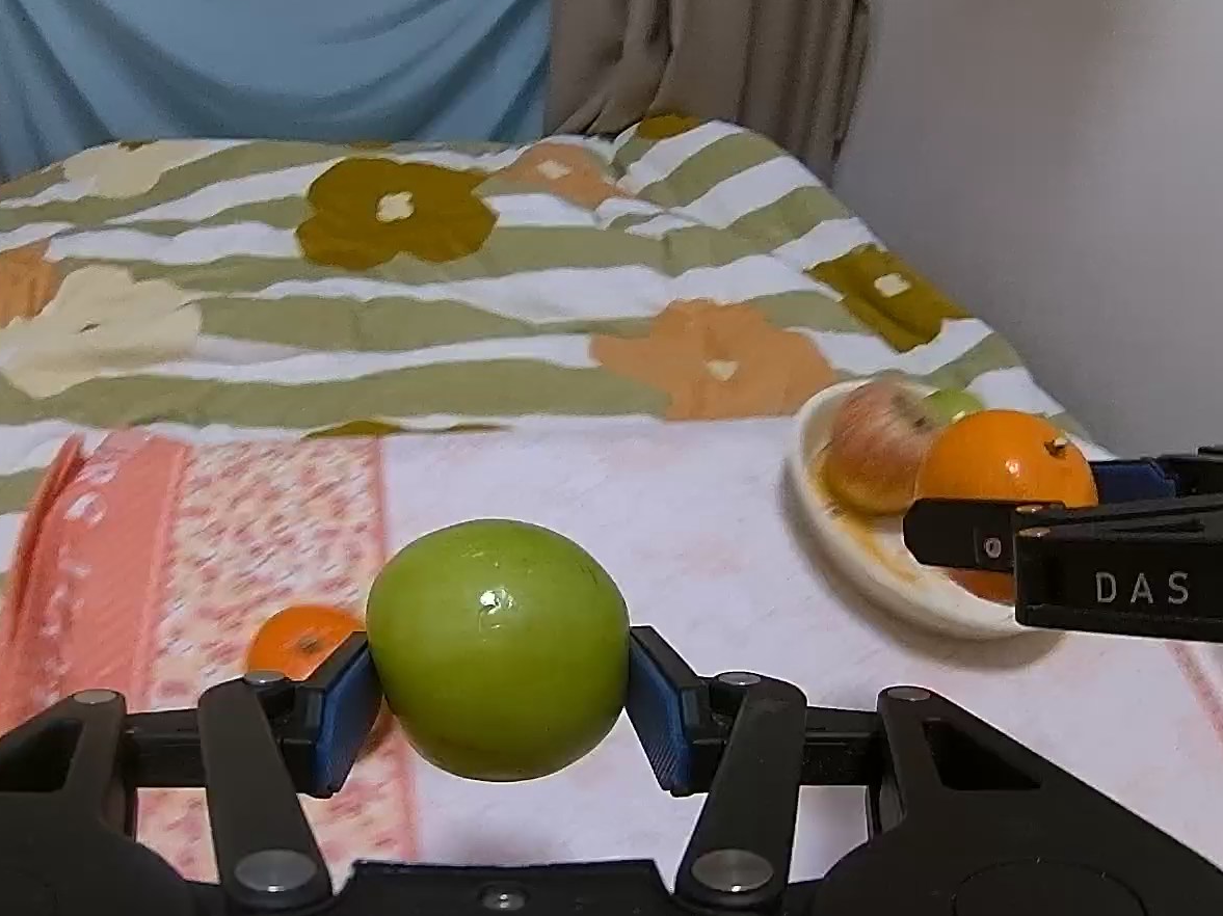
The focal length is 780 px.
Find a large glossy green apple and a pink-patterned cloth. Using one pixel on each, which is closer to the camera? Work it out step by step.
Large glossy green apple: at (499, 650), depth ≈ 12.6 cm
Pink-patterned cloth: at (725, 541), depth ≈ 38.7 cm
Compare the depths: 12.6 < 38.7
Closer: large glossy green apple
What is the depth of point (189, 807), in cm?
26.0
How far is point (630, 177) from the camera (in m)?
1.236
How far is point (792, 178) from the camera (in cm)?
112.3
